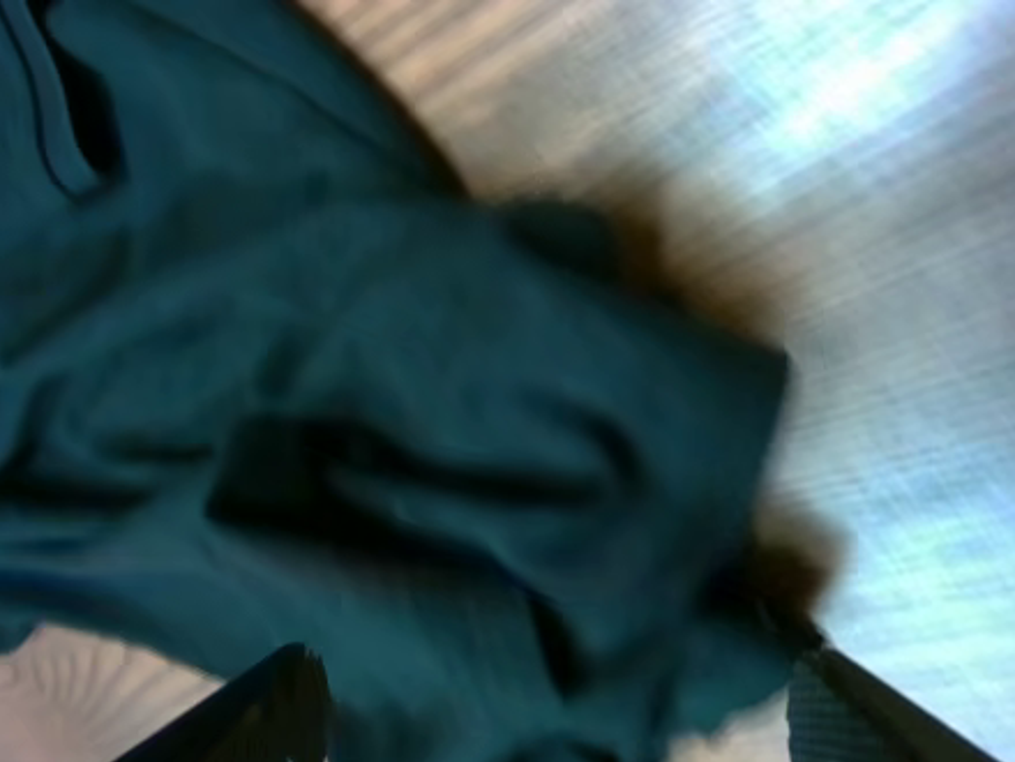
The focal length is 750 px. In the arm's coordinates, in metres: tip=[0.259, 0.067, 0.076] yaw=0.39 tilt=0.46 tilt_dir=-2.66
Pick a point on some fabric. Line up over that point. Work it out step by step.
Fabric: at (264, 400)
Where the gripper would land: (727, 424)
Error right in the image ≈ -0.136 m
Error up in the image ≈ -0.022 m (measured parallel to the ground, though from here the point appears above the landing spot)
Image right, in the arm's axes = (cos(yaw), sin(yaw)) = (cos(0.39), sin(0.39)) = (0.925, 0.380)
Image up, in the arm's axes = (-sin(yaw), cos(yaw)) = (-0.380, 0.925)
Move = error right × image right + error up × image up = -0.136 × (0.925, 0.380) + (-0.022) × (-0.380, 0.925) = (-0.117, -0.072) m
New position = tip + move = (0.259, 0.067) + (-0.117, -0.072) = (0.142, -0.005) m
Distance to move = √((-0.117)² + (-0.072)²) = 0.137 m
Lined up already (within 0.02 m)? 0.137 ≥ 0.02, so no
